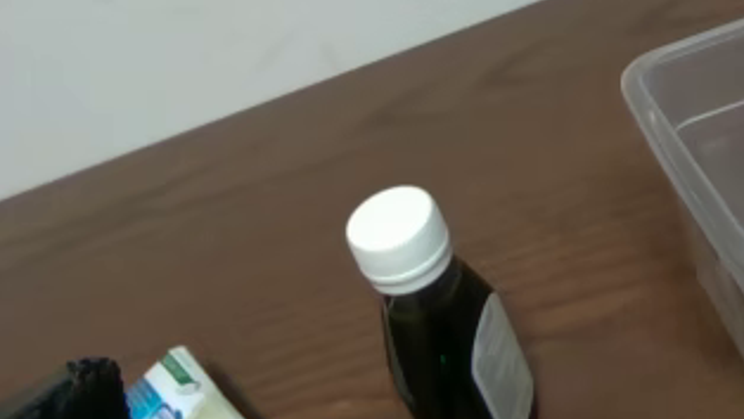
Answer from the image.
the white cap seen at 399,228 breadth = 28 mm.
